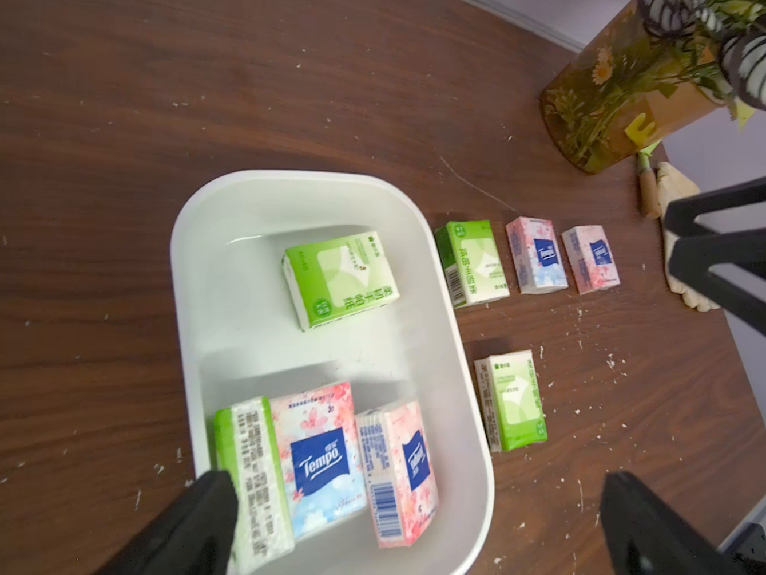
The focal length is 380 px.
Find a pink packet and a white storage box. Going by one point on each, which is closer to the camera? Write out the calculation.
Pink packet: pixel (401, 487), depth ≈ 23.7 cm
White storage box: pixel (394, 349), depth ≈ 31.2 cm
Compare the depths: 23.7 < 31.2
Answer: pink packet
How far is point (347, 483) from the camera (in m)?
0.239
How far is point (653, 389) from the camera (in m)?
0.494
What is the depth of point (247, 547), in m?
0.184
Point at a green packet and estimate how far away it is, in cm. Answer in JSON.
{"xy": [508, 392], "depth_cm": 33.2}
